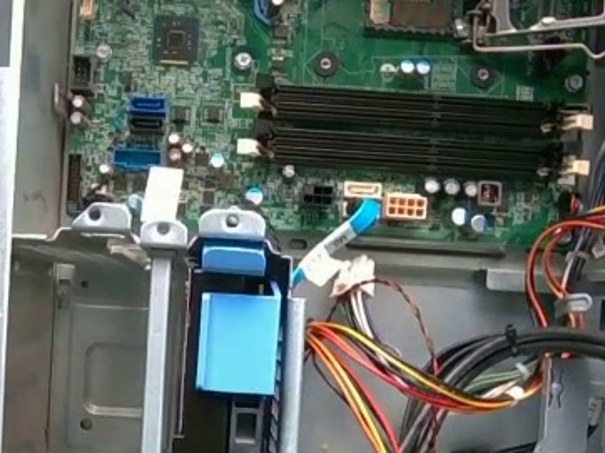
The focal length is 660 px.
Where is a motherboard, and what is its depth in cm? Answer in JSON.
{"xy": [286, 55], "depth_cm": 31.0}
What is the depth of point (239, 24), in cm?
31.0
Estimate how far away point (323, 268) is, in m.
0.264
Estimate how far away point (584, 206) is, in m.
0.305
